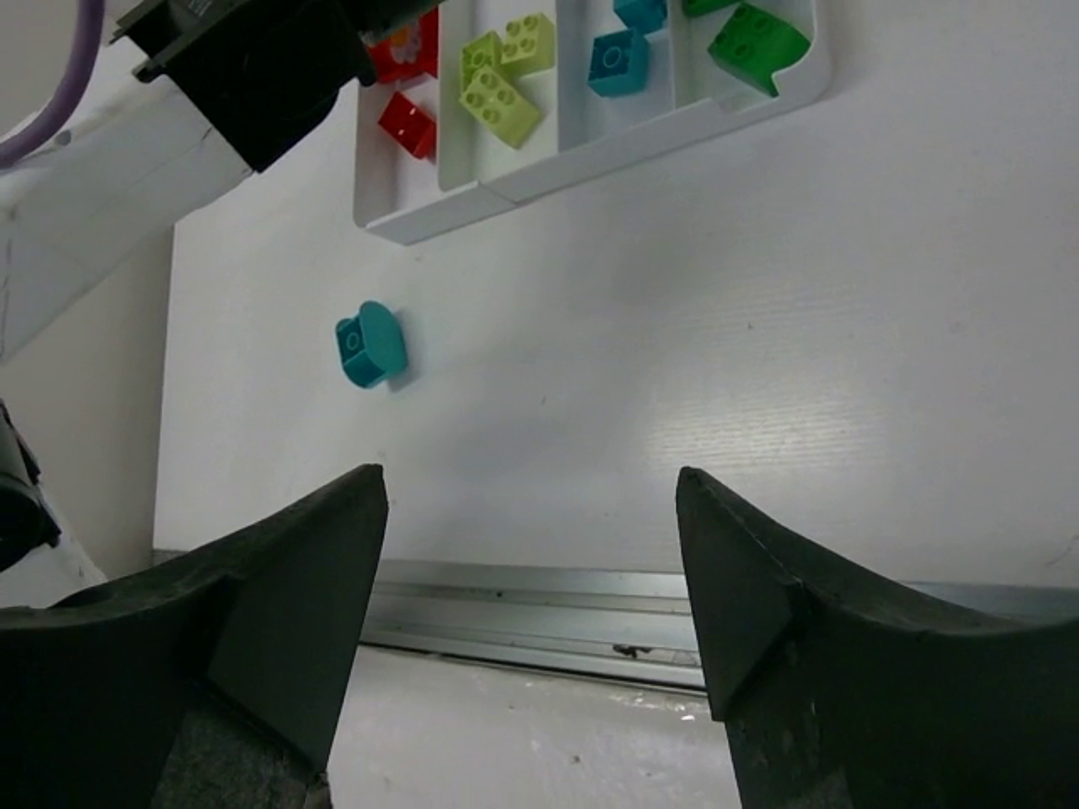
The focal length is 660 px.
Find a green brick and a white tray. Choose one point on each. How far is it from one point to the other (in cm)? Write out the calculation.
Green brick: at (499, 108), depth ≈ 45.6 cm
White tray: at (661, 110), depth ≈ 41.5 cm
Offset across the image ≈ 10.7 cm
Depth offset = 45.6 - 41.5 = 4.1 cm
Total distance = sqrt(offset across the image^2 + depth offset^2) = sqrt(10.7^2 + 4.1^2) = 11.5 cm
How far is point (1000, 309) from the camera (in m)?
0.300
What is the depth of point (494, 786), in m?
0.428
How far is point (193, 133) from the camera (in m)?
0.266
